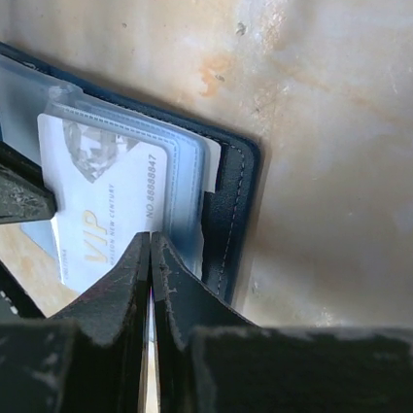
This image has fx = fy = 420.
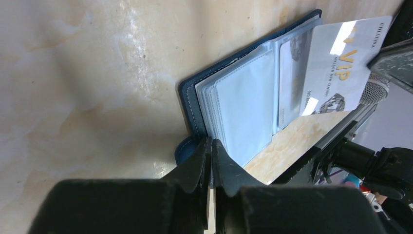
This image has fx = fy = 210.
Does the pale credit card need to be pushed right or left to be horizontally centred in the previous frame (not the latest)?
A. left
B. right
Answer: B
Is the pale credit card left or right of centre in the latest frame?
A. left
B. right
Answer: B
